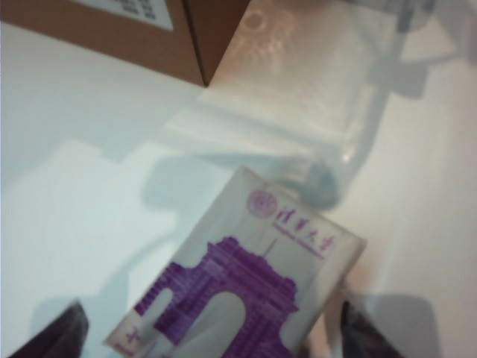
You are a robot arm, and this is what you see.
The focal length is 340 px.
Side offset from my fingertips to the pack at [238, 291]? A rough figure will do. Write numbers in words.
right: seven millimetres
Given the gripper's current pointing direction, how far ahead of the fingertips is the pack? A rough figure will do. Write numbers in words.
eight millimetres
